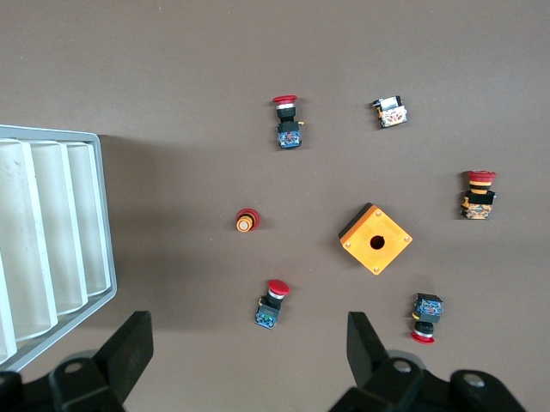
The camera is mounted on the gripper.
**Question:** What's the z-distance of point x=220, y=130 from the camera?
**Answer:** 0.533 m

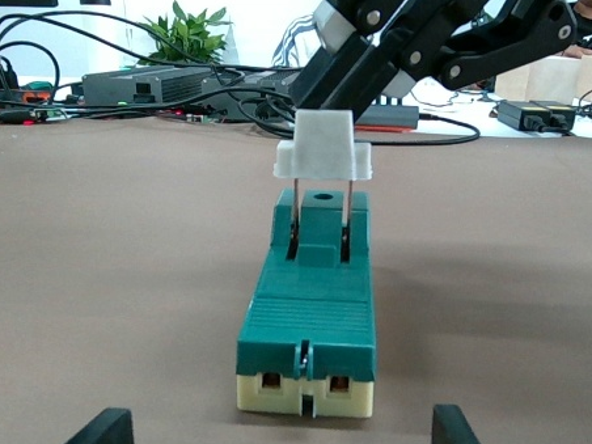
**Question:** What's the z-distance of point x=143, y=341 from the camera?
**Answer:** 0.206 m

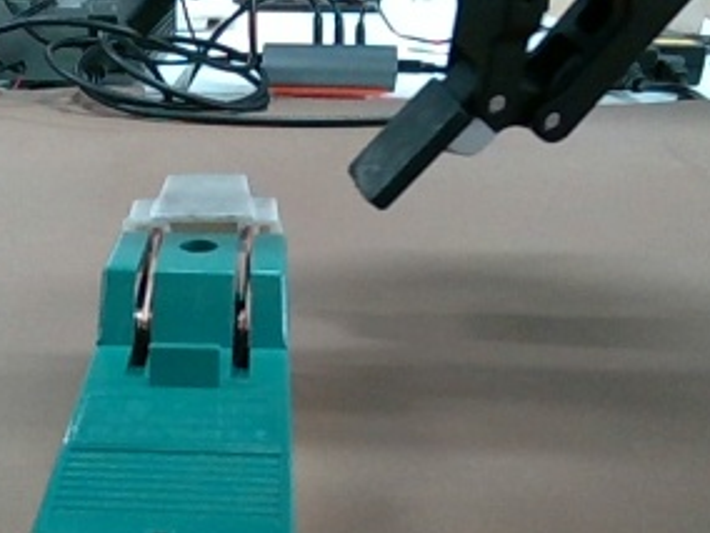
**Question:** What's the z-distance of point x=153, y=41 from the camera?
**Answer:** 0.681 m

